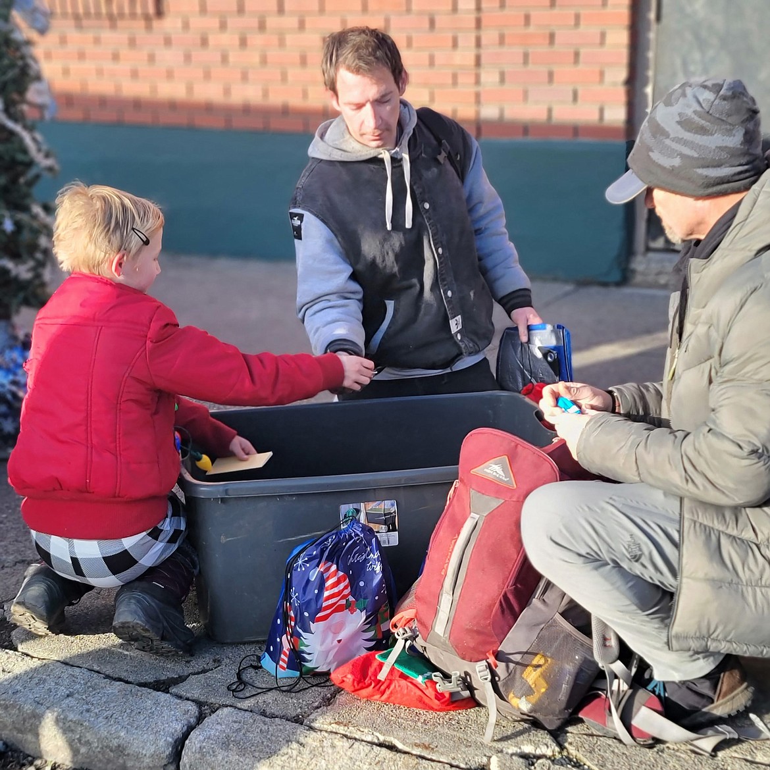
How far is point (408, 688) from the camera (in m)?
2.459
